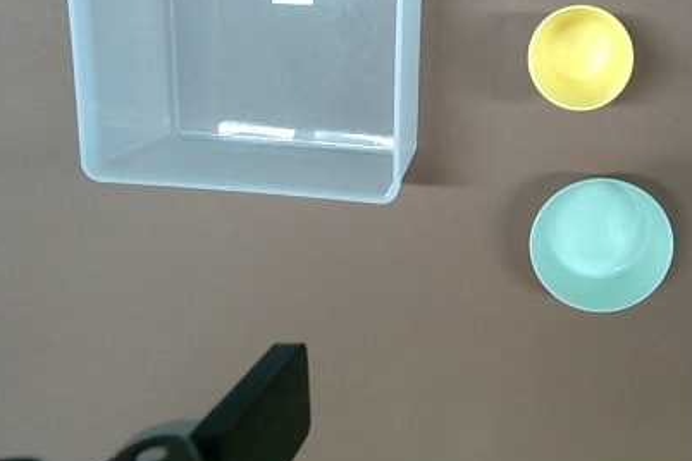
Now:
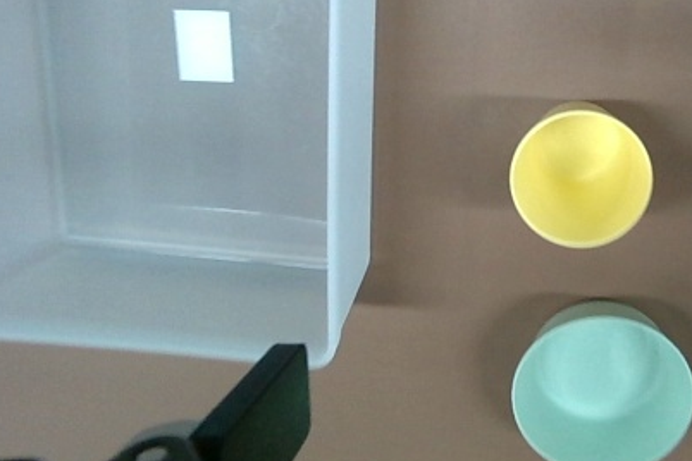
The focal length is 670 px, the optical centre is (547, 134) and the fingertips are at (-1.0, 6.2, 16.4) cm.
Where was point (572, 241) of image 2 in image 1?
[574, 119]
